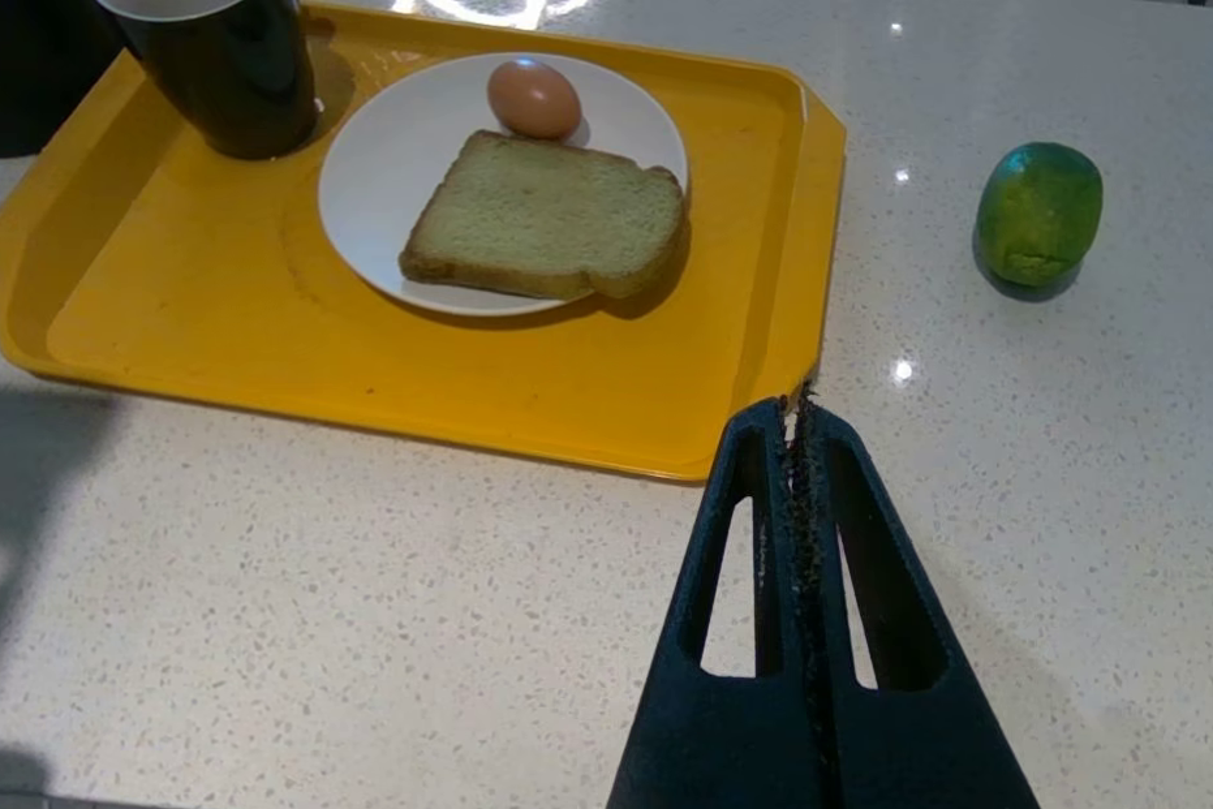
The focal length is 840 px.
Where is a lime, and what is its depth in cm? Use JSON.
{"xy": [1040, 211], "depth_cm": 42.0}
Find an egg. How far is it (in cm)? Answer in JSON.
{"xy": [533, 97], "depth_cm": 46.6}
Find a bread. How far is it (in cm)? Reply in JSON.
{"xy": [542, 218], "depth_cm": 43.5}
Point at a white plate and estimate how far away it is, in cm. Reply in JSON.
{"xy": [383, 183], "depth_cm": 46.6}
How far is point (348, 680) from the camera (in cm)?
35.3
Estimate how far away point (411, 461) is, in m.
0.401
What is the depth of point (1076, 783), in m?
0.345
